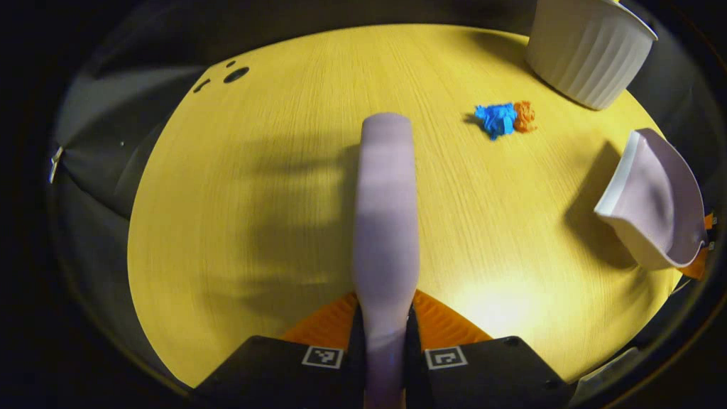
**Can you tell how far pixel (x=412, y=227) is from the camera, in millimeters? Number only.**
122

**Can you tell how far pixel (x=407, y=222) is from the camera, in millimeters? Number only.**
121

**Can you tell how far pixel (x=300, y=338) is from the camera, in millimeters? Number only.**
87

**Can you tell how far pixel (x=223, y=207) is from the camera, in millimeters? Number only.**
192

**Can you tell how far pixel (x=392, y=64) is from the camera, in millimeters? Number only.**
265

